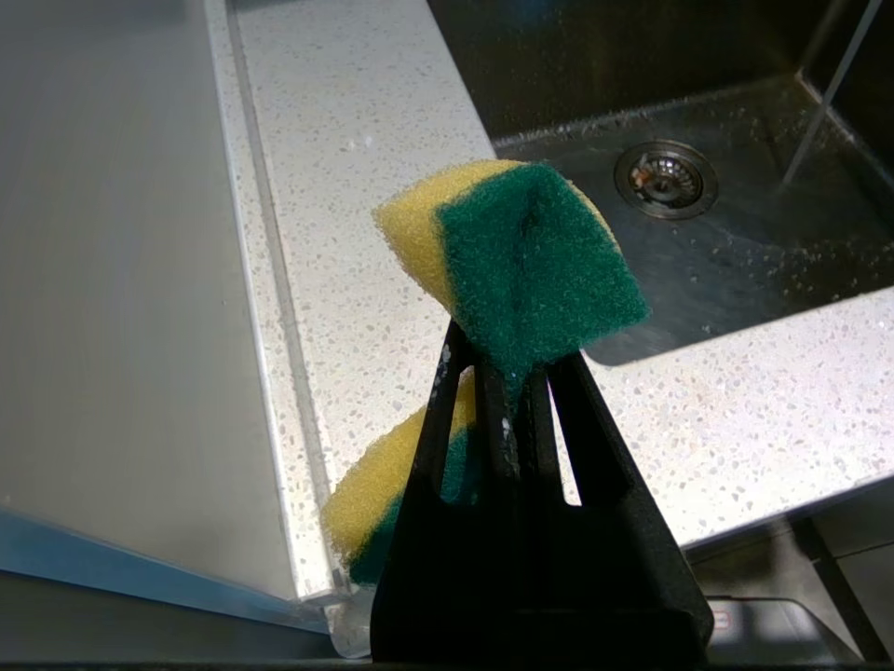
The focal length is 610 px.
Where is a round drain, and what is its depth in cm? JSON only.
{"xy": [668, 187], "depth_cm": 67.3}
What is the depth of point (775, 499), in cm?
30.0
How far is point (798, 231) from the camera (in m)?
0.643
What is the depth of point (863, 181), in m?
0.668
